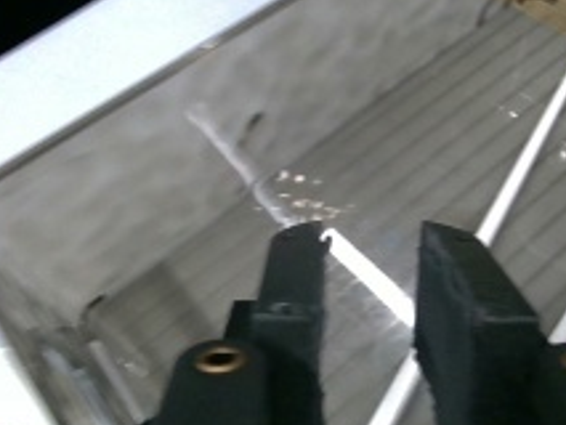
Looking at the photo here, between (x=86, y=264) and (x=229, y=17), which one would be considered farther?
(x=229, y=17)

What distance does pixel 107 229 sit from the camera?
201 millimetres

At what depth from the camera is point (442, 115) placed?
0.241m

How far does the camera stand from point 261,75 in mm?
201

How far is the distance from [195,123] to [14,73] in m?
0.152

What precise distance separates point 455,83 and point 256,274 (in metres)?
0.121

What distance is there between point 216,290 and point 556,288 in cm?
12.2

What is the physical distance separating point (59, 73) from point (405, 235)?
7.51 inches

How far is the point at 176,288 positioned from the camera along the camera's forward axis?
8.67 inches

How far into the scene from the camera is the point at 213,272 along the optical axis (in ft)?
0.725

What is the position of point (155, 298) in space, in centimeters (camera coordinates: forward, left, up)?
(22.0, 4.8, -3.3)

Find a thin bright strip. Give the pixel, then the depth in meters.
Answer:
(368, 280), 0.208 meters

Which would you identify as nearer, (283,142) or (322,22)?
(322,22)

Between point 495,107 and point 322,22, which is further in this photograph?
point 495,107

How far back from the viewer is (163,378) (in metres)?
0.203

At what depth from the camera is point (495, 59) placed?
9.94 inches

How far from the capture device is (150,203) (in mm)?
206

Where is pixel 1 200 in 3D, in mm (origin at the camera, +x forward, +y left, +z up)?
(162, 77, 3)
